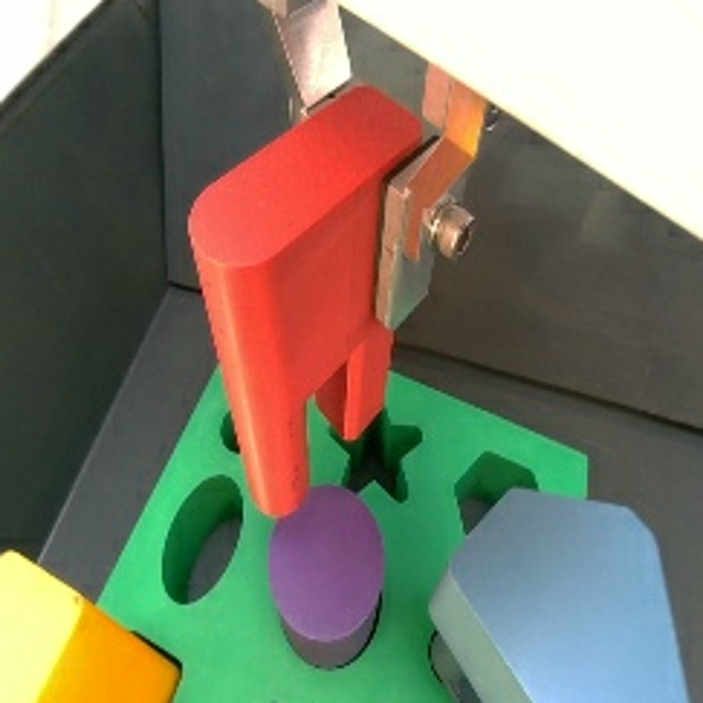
how far is it point 637,270 to point 496,432
Measure in metres.
0.145
how far is it point 195,689 to point 478,580
Measure in metres.
0.150
how far is it point 551,65 to point 571,348
Measure in metres.
0.299
i need the depth for point 571,348
Measure in metres.
0.337
From the camera's point of view, is point 232,438 or point 478,580 farther away?
point 232,438
Between point 496,432 and point 195,689, which is further from where the shot was taken?
point 496,432
